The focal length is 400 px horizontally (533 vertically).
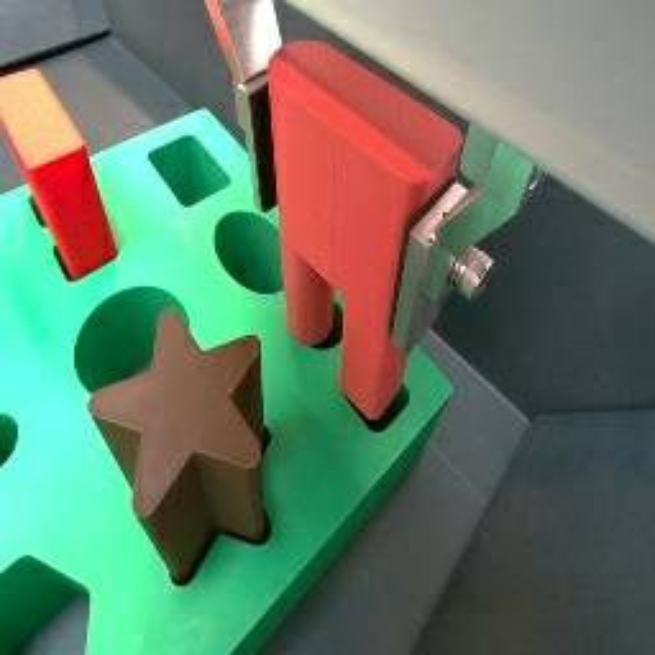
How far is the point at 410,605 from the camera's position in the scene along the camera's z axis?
193mm

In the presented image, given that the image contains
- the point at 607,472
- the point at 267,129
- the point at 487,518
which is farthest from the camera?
the point at 487,518

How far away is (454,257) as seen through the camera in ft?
0.352

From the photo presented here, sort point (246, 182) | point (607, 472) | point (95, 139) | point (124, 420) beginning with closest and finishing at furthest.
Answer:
point (124, 420), point (607, 472), point (246, 182), point (95, 139)

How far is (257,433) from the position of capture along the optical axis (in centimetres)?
15.8

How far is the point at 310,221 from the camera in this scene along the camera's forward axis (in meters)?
0.139

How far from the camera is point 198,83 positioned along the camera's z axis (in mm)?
356

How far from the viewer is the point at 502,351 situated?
9.72 inches

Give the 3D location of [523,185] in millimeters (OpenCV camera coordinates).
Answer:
(45, -23, 87)

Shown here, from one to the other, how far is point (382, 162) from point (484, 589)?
15.5cm

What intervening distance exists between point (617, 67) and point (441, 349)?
0.218 metres

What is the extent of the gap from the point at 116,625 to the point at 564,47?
170mm

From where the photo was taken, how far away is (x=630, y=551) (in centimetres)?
15.8

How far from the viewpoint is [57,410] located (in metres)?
0.170

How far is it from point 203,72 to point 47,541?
0.302 metres

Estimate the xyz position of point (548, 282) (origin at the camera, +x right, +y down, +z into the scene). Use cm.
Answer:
(12.7, -1.9, 22.0)

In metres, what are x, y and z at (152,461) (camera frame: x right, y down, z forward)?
(-0.047, 0.028, 0.112)

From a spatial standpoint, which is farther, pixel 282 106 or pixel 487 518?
pixel 487 518

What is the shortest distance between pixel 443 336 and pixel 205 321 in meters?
0.157

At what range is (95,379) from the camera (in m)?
0.207

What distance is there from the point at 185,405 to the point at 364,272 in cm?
6.4

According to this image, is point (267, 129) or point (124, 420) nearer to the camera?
point (124, 420)

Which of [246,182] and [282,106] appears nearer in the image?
[282,106]
